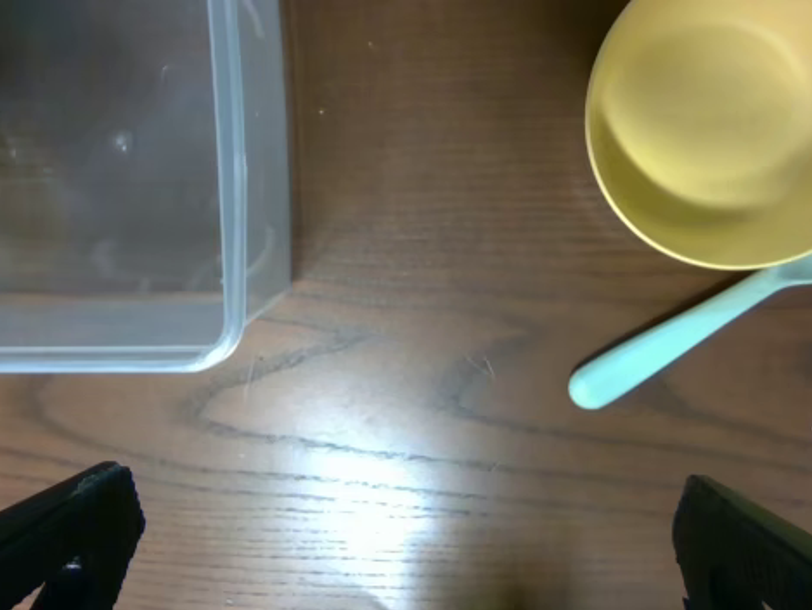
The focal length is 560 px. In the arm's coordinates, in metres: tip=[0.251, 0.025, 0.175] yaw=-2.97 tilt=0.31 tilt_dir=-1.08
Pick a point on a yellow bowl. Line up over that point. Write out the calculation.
Yellow bowl: pixel (750, 122)
Spot straight below the gripper: (438, 328)
Error right in the picture ≈ 0.136 m
Error up in the picture ≈ 0.096 m
Picture right, in the arm's axes = (cos(yaw), sin(yaw)) = (cos(-2.97), sin(-2.97)) = (-0.985, -0.171)
Picture up, in the arm's axes = (-sin(yaw), cos(yaw)) = (0.171, -0.985)
Move = error right × picture right + error up × picture up = 0.136 × (-0.985, -0.171) + 0.096 × (0.171, -0.985) = (-0.118, -0.118) m
Goal = tip + move = (0.251, 0.025) + (-0.118, -0.118) = (0.133, -0.093) m
Length of the move = √((-0.118)² + (-0.118)²) = 0.167 m
Already lined up (within 0.02 m)? 0.167 ≥ 0.02, so no
